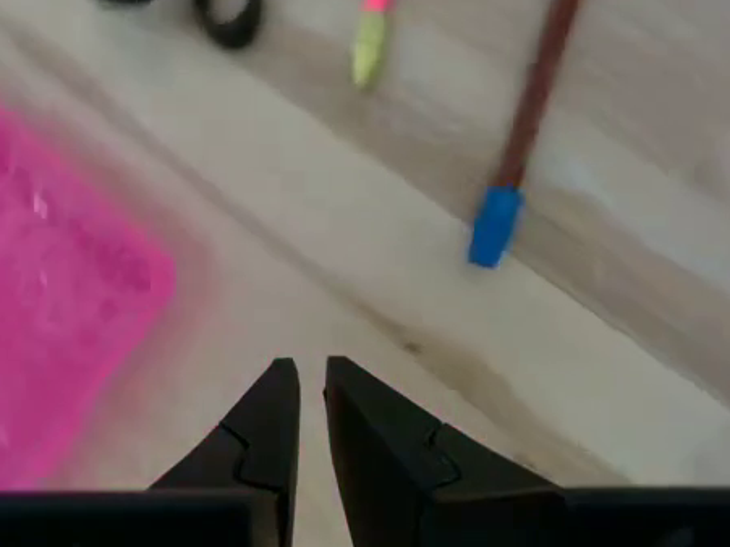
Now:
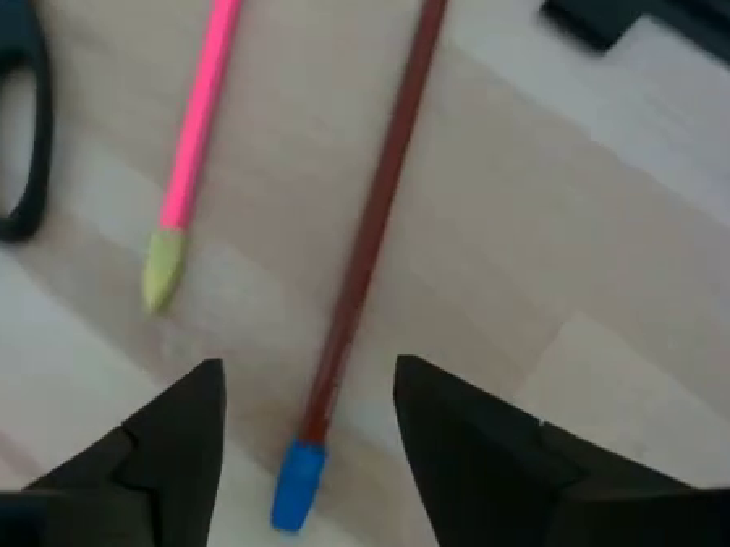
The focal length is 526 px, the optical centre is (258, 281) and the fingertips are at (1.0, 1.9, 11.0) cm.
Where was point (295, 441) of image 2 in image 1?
[491, 191]
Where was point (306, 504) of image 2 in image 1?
[502, 240]
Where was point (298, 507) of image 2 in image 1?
[495, 243]
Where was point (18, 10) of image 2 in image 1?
out of view
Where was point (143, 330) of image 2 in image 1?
[350, 109]
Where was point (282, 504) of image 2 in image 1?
[479, 242]
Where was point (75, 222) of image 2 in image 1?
[288, 25]
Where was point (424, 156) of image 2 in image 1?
out of view
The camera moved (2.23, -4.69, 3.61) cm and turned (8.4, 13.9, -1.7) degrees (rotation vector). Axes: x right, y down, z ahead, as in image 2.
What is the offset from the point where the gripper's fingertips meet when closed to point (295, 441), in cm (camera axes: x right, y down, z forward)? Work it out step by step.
In image 1: (491, 191)
Lens distortion: small
Corrected for the turn = (491, 191) rotated by (-8.4, -13.9, 1.7) degrees = (350, 277)
Disparity in y = 277 - 441 = -164 px
Pixels from centre = 277 - 281 = -4 px
Depth = (focal length × move down - pixels from centre × move ahead) / disparity = (526 × (-4.69) - (-4) × 3.61) / (-164) = (-2466.94 - (-14.44)) / (-164) = -2452.5 / (-164) = 15.0 cm
Right of the camera = (x - centre x) × depth / focal length = (295 - 258) × 15.0 / 526 = 1.1 cm
Down from the camera = (y - centre y) × depth / focal length = (441 - 281) × 15.0 / 526 = 4.6 cm
From the fingertips = (right, down, depth) - fingertips = (1.1, 4.6, 15.0) - (1.0, 1.9, 11.0) = (0.1, 2.7, 4.0) cm
Would the fingertips close on that exact spot? no
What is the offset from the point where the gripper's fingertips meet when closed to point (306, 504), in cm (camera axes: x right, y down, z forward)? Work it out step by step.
In image 1: (502, 240)
Lens distortion: small
Corrected for the turn = (502, 240) rotated by (-8.4, -13.9, 1.7) degrees = (360, 323)
Disparity in y = 323 - 504 = -181 px
Pixels from centre = 323 - 281 = 42 px
Depth = (focal length × move down - pixels from centre × move ahead) / disparity = (526 × (-4.69) - 42 × 3.61) / (-181) = (-2466.94 - 151.62) / (-181) = -2618.56 / (-181) = 14.5 cm
Right of the camera = (x - centre x) × depth / focal length = (306 - 258) × 14.5 / 526 = 1.3 cm
Down from the camera = (y - centre y) × depth / focal length = (504 - 281) × 14.5 / 526 = 6.1 cm
From the fingertips = (right, down, depth) - fingertips = (1.3, 6.1, 14.5) - (1.0, 1.9, 11.0) = (0.3, 4.2, 3.5) cm
Would the fingertips close on that exact spot? no
